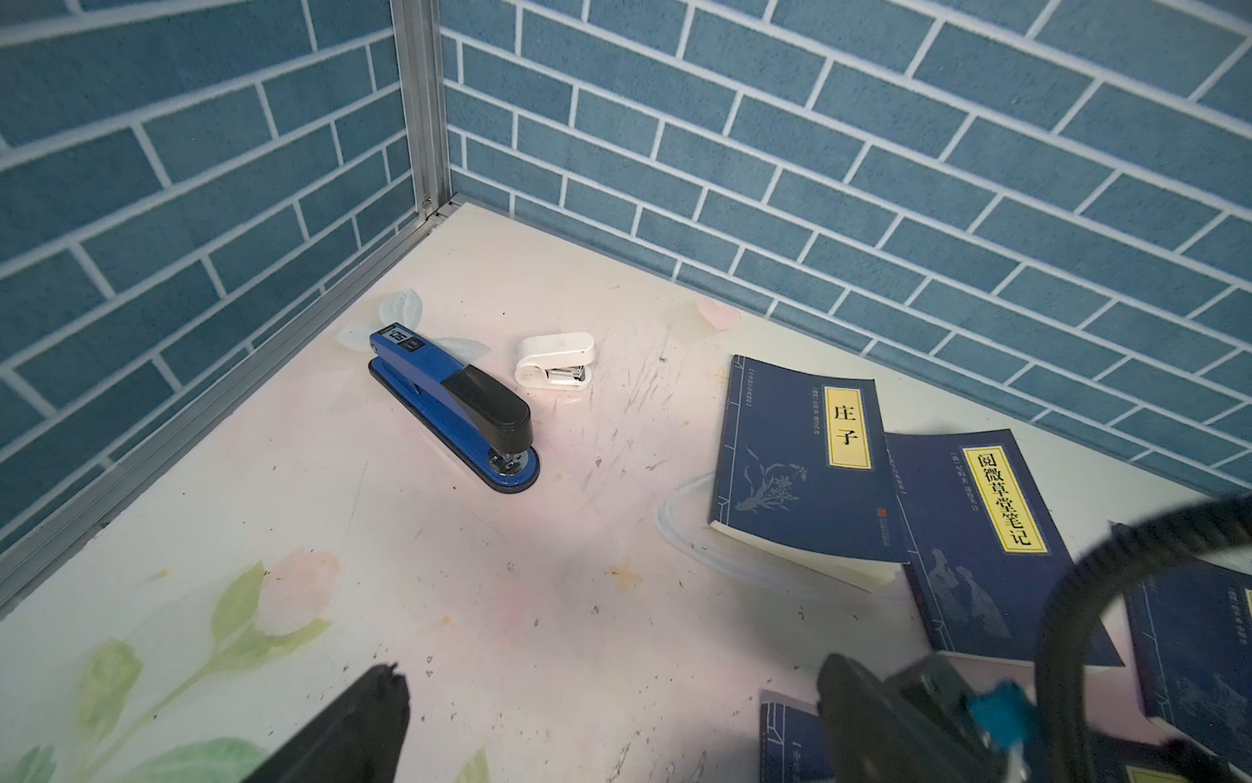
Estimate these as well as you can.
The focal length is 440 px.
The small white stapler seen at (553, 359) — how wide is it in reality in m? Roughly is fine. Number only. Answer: 0.04
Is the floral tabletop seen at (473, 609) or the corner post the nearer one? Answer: floral tabletop
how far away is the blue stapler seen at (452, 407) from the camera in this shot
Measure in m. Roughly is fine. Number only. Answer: 0.29
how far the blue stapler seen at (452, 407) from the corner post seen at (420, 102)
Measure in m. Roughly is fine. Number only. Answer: 0.35
